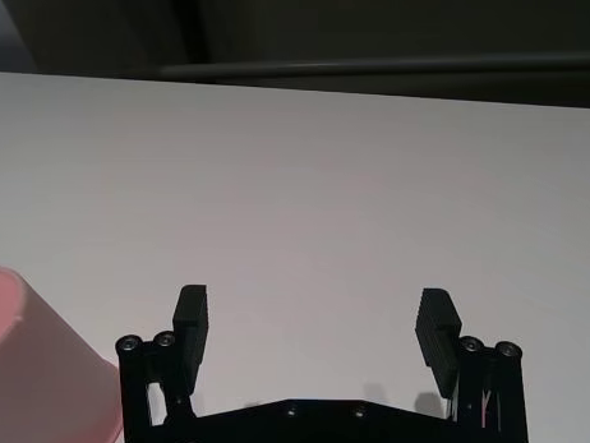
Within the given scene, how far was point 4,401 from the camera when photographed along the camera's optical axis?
0.591 feet

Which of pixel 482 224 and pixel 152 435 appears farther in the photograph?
pixel 482 224

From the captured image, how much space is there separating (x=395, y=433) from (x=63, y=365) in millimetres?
146

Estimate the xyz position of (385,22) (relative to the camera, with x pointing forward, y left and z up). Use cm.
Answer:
(84.5, -14.8, 32.9)

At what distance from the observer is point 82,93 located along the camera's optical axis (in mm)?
496

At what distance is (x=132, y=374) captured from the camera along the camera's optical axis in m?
0.132

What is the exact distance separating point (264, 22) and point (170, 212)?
2.121 ft

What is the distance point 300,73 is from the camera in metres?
0.730

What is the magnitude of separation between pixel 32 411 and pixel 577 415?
220 mm

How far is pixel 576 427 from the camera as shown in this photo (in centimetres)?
20.4

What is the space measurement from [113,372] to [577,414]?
0.209m

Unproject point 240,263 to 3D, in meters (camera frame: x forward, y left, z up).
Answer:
(0.298, 0.032, -0.025)

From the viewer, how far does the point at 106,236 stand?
333mm

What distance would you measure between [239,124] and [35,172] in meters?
0.171

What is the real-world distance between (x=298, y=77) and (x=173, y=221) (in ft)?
1.508

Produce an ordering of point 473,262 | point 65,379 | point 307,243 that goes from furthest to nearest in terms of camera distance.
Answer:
point 307,243 → point 473,262 → point 65,379

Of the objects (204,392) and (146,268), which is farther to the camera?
(146,268)

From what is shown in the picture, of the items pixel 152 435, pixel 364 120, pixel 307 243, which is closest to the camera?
pixel 152 435

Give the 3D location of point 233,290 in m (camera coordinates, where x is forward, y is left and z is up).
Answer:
(0.284, 0.035, -0.039)

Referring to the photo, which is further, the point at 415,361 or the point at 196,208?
the point at 196,208

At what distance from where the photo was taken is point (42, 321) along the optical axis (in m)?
0.193

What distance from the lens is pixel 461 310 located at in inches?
9.94

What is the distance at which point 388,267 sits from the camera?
0.280 m
